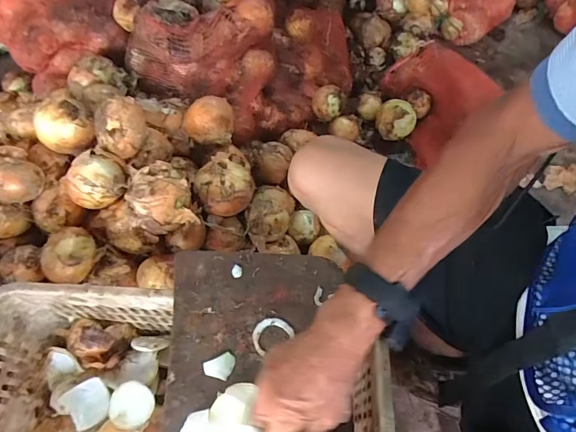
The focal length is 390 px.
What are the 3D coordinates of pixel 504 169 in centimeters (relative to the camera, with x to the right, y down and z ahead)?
(18.8, -4.1, 34.1)

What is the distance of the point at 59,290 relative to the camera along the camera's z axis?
1.674ft

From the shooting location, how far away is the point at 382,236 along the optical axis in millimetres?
372

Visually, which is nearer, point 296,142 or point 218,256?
point 218,256

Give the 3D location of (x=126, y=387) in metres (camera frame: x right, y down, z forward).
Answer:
(-0.222, 0.236, 0.541)

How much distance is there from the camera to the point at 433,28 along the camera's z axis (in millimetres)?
1058

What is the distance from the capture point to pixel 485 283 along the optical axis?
17.35 inches

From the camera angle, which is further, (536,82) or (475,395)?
(475,395)

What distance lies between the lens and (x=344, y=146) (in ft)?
1.67

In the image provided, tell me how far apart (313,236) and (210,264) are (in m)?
0.34

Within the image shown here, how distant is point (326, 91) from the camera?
877mm

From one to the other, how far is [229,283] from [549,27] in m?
1.18

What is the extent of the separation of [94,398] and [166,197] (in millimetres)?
306

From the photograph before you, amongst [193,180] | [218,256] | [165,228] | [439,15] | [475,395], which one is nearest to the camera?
[475,395]

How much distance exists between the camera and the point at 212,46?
2.564ft

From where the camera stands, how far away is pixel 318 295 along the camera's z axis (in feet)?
1.60

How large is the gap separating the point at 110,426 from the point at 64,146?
1.423 feet

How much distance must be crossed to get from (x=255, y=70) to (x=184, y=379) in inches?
24.62

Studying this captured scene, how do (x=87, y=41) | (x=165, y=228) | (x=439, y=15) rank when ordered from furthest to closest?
1. (x=439, y=15)
2. (x=87, y=41)
3. (x=165, y=228)

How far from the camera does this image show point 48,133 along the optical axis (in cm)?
63.4

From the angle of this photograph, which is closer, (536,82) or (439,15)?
(536,82)

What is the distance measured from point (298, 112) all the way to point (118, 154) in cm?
41.2

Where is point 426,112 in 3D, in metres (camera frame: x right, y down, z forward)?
(0.335, -0.251, 0.952)
